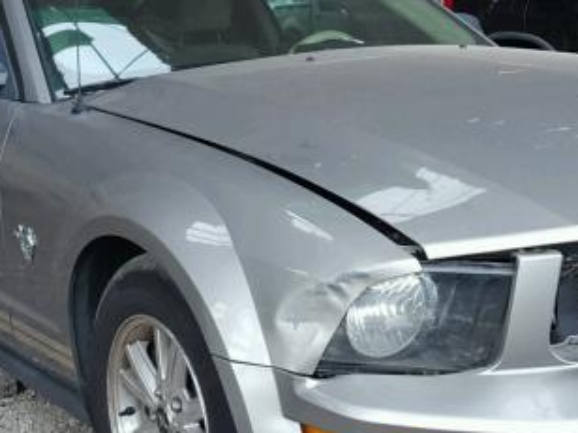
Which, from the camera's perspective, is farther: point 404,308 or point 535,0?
point 535,0

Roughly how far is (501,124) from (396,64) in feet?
2.40

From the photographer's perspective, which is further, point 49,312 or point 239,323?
point 49,312

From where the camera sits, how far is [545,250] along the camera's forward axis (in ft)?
6.01

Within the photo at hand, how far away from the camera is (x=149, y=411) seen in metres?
2.41

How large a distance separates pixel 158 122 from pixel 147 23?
68 cm

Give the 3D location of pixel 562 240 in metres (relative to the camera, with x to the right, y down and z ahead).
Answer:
(0.49, 0.04, 1.81)

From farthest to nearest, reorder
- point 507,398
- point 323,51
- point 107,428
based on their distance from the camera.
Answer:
point 323,51 → point 107,428 → point 507,398

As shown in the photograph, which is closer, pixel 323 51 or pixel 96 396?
pixel 96 396

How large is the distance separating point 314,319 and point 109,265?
0.82 m

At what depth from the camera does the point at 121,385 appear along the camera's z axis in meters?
2.48

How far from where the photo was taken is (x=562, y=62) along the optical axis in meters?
2.92

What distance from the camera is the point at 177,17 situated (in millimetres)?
3094

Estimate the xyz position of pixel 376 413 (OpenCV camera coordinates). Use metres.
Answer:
(0.15, 0.35, 1.80)

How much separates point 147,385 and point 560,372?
100 centimetres

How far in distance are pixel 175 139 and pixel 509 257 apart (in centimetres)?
88

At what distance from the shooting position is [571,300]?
1.95m

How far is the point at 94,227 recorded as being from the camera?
2402mm

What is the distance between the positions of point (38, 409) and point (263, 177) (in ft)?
5.64

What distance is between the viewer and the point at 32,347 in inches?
113

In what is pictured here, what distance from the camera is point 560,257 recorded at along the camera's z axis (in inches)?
71.3

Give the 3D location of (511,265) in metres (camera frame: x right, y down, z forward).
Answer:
(0.40, 0.09, 1.83)

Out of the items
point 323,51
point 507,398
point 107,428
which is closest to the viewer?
point 507,398
